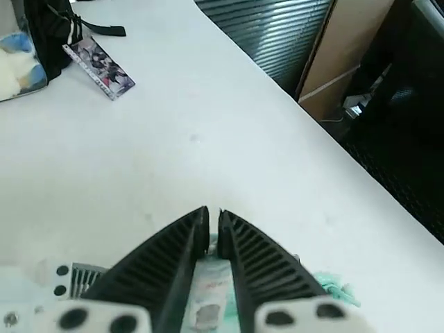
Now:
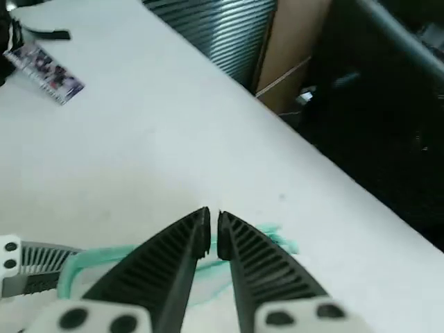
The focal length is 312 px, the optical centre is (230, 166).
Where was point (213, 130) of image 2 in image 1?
[257, 140]
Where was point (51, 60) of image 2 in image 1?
[106, 56]
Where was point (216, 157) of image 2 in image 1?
[258, 167]
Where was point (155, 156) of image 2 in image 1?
[197, 161]
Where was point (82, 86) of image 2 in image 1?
[132, 84]
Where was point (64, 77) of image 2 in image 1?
[117, 73]
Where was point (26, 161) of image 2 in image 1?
[74, 154]
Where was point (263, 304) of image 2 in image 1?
on the gripper
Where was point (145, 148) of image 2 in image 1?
[188, 152]
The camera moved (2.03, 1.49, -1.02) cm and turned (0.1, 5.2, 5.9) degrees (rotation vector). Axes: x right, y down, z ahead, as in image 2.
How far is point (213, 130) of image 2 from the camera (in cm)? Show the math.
Match in image 1: (257, 140)
Lens distortion: small
Without the rotation = (257, 140) rotated by (-0.1, -5.2, -5.9) degrees = (226, 139)
Shift in x = 226 - 213 = 13 px
Pixels from centre = 226 - 230 = -4 px
Depth = (focal length · move right - pixels from centre · move ahead) / shift = (312 · 2.03 - (-4) · (-1.02)) / 13 = (633.36 - 4.08) / 13 = 629.28 / 13 = 48.4 cm
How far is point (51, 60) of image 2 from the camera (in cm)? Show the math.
Match in image 1: (106, 56)
Lens distortion: small
Without the rotation = (106, 56) rotated by (-0.1, -5.2, -5.9) degrees = (61, 67)
Shift in x = 61 - 51 = 10 px
Pixels from centre = 61 - 230 = -169 px
Depth = (focal length · move right - pixels from centre · move ahead) / shift = (312 · 2.03 - (-169) · (-1.02)) / 10 = (633.36 - 172.38) / 10 = 460.98 / 10 = 46.1 cm
